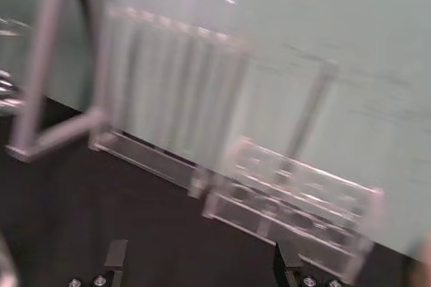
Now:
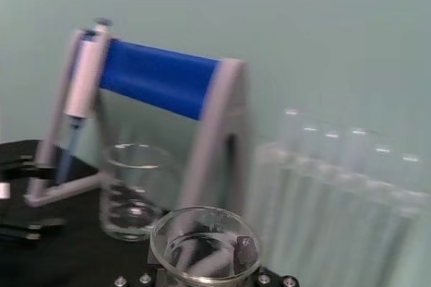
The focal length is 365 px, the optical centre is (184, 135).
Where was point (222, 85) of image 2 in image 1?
out of view
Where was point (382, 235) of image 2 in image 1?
[219, 87]
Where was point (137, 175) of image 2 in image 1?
out of view
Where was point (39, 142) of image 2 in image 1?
out of view
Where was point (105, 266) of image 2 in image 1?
out of view
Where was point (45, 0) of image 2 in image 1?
out of view
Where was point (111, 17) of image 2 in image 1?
out of view
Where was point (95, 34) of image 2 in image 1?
out of view
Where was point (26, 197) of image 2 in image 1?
out of view
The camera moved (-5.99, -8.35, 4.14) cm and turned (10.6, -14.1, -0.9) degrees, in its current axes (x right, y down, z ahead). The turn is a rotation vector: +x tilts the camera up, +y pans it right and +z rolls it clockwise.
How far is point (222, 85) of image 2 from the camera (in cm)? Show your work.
Match in image 1: out of view, so can't triangulate
Estimated depth ≈ 37.4 cm
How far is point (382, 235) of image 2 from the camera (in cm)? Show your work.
Match in image 1: (219, 87)
Lens distortion: small
With the camera's turn undone = (219, 87) rotated by (-10.6, 14.1, 0.9) degrees = (314, 156)
Parallax in y = 156 − 235 = -79 px
Pixels from centre = 156 − 135 = 21 px
Depth = (focal length × move down − pixels from centre × move ahead) ÷ parallax = (365 × (-8.35) − 21 × 4.14) ÷ (-79) = (-3047.75 − 86.94) ÷ (-79) = -3134.69 ÷ (-79) = 39.7 cm
